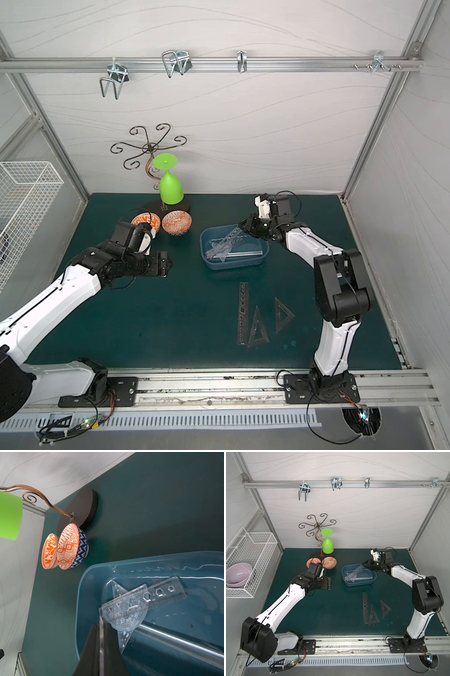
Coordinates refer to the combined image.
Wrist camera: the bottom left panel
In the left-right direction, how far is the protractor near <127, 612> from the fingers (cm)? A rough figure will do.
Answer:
5 cm right, more or less.
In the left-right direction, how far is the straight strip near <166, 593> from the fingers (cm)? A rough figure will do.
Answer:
10 cm right, more or less.
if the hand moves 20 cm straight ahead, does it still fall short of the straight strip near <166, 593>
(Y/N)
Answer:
N
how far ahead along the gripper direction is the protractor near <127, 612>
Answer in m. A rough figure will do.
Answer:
Roughly 0.10 m.
